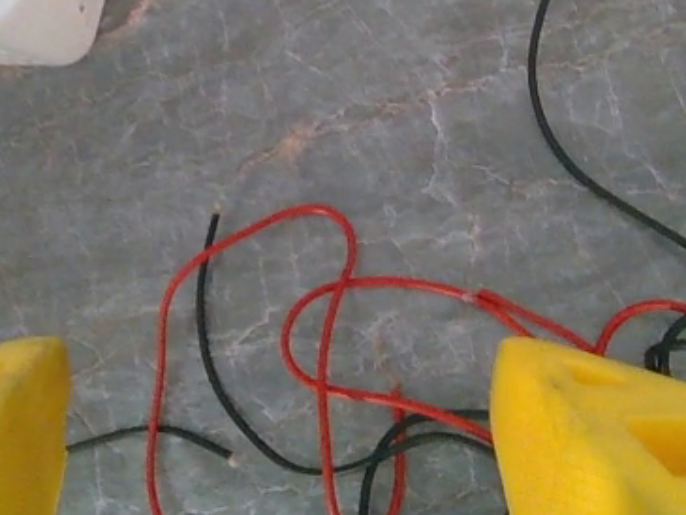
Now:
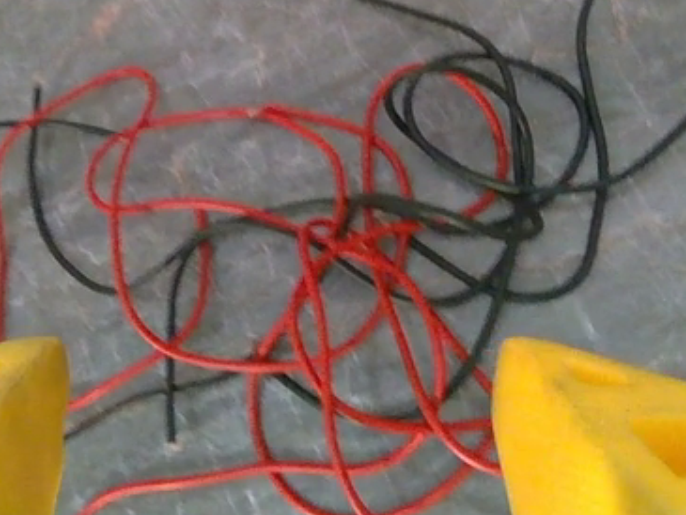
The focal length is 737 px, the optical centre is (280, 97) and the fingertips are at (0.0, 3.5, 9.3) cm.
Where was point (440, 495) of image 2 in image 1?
out of view
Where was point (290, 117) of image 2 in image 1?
[506, 309]
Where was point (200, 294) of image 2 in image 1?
[395, 491]
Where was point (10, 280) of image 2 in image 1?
[170, 413]
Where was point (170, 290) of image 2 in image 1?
[363, 480]
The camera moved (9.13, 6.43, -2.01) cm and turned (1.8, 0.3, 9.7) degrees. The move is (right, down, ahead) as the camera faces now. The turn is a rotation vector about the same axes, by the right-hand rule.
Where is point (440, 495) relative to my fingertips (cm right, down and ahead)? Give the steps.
In image 1: out of view, so can't triangulate
Depth by eye ≈ 21.9 cm
Right of the camera = (x − centre x) × depth ÷ focal length = (440 − 280) × 21.9 ÷ 737 = 4.8 cm
Down from the camera = (y − centre y) × depth ÷ focal length = (495 − 97) × 21.9 ÷ 737 = 11.8 cm
Offset = (right, down, depth) − fingertips = (4.8, 11.8, 21.9) − (0.0, 3.5, 9.3) = (4.8, 8.3, 12.6) cm
Would the fingertips close on that exact spot? no
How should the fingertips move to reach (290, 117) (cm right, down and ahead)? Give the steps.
In image 1: (506, 309)
Lens distortion: small
Corrected for the turn = (506, 309) rotated by (-1.8, -0.3, -9.7) degrees = (538, 293)
Parallax in x = 538 − 290 = 248 px
Pixels from centre = 538 − 280 = 258 px
Depth = (focal length × move right − pixels from centre × move ahead) ÷ parallax = (737 × 9.13 − 258 × (-2.01)) ÷ 248 = (6728.81 − (-518.58)) ÷ 248 = 7247.39 ÷ 248 = 29.2 cm
Right of the camera = (x − centre x) × depth ÷ focal length = (290 − 280) × 29.2 ÷ 737 = 0.4 cm
Down from the camera = (y − centre y) × depth ÷ focal length = (117 − 97) × 29.2 ÷ 737 = 0.8 cm
Offset = (right, down, depth) − fingertips = (0.4, 0.8, 29.2) − (0.0, 3.5, 9.3) = (0.4, -2.7, 19.9) cm
Would the fingertips close on that exact spot? no
